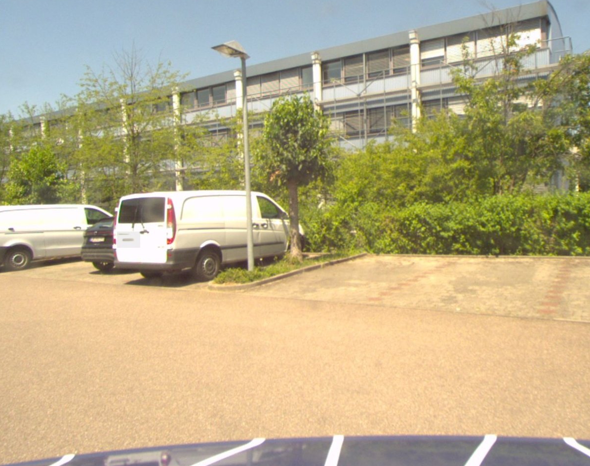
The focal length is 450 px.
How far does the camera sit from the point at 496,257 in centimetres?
1010

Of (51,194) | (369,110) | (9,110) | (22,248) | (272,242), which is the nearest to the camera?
(272,242)

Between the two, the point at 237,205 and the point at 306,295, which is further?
the point at 237,205

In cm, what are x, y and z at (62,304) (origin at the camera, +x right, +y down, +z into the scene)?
(-426, 131, 900)

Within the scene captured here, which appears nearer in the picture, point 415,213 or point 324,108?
point 415,213

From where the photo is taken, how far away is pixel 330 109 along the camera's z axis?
84.5ft

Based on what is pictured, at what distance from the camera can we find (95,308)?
27.7 feet

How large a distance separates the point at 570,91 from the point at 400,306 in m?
9.35

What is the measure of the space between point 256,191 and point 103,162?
1024 centimetres

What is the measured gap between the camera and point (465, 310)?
21.0 feet

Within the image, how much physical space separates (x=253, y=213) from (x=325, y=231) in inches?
113

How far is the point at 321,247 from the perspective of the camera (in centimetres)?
1327

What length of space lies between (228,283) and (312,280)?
6.09 ft

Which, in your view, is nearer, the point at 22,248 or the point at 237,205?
the point at 237,205

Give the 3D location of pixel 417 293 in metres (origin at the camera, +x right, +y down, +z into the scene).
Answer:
(2.20, 1.05, 7.74)

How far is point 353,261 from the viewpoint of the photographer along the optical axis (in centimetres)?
1153

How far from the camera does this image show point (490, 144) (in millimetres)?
12101

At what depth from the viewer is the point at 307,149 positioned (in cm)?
982

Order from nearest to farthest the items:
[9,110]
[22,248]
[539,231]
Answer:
[539,231] → [22,248] → [9,110]

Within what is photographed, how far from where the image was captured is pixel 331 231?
1282cm

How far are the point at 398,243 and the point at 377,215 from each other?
107 centimetres

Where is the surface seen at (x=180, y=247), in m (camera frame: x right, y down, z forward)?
(-2.10, 0.25, 8.87)

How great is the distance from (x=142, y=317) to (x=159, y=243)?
184cm
